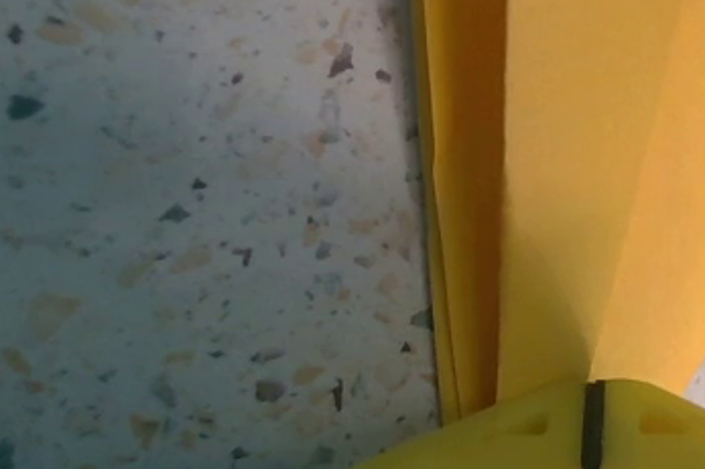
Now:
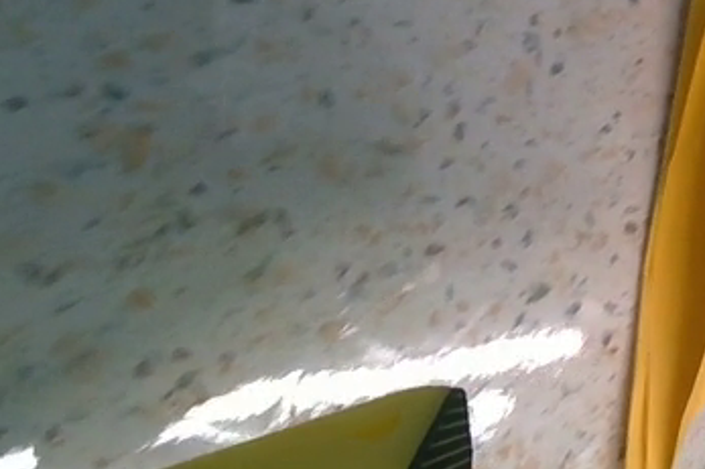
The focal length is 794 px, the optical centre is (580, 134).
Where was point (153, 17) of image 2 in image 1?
out of view
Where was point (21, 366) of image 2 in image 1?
out of view
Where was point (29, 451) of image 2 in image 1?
out of view
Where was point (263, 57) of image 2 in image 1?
out of view
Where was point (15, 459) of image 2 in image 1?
out of view
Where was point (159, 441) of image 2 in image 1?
out of view
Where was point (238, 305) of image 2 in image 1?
out of view
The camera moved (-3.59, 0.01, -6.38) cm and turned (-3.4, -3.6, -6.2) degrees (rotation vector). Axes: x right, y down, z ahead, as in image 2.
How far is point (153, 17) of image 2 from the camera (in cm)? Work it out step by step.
Same point in image 1: out of view, so can't triangulate
Depth ≈ 9.8 cm
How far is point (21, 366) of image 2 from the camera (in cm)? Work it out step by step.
Same point in image 1: out of view, so can't triangulate
Depth ≈ 9.7 cm
